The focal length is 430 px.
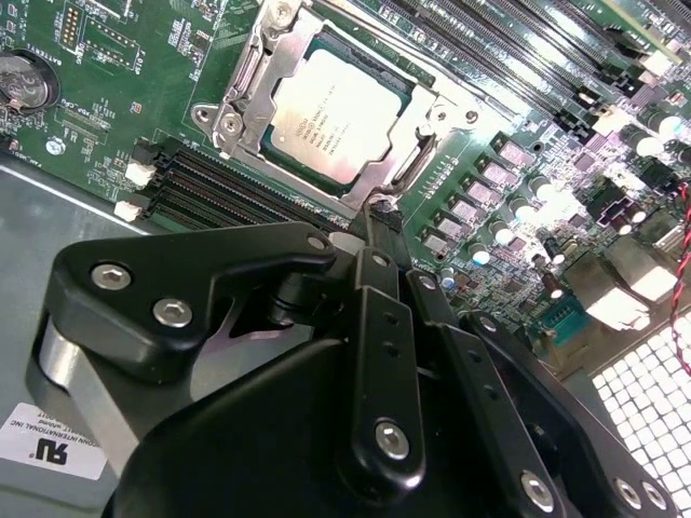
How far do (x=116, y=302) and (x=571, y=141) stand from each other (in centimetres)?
17.8

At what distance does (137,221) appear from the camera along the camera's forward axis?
0.202 metres

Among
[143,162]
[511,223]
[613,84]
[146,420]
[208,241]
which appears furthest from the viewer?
[511,223]

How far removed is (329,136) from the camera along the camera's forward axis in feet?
0.559

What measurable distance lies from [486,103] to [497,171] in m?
0.028

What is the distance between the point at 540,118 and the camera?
170 millimetres

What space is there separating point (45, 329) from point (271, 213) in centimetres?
13.2

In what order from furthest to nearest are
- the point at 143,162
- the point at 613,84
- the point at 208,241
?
the point at 143,162, the point at 613,84, the point at 208,241

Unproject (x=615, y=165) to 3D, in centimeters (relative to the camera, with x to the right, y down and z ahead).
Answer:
(11.6, -3.9, 18.0)

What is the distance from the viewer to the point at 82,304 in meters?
0.066

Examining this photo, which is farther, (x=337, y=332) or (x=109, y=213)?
(x=109, y=213)

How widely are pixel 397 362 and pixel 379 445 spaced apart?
0.068 feet

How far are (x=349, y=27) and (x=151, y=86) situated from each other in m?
0.082

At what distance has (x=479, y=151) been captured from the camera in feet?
0.588

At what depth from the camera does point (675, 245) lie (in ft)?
0.603

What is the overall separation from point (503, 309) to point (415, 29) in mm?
147

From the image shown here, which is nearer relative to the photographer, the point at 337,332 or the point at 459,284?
the point at 337,332

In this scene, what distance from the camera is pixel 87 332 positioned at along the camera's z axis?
0.068 m

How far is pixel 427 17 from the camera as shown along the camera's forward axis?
0.150 metres

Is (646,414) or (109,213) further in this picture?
(109,213)

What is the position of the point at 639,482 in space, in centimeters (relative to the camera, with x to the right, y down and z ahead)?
(5.8, 4.4, 8.2)

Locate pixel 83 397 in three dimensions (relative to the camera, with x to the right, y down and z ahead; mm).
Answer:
(-43, 23, 70)

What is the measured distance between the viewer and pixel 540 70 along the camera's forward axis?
15.8 cm
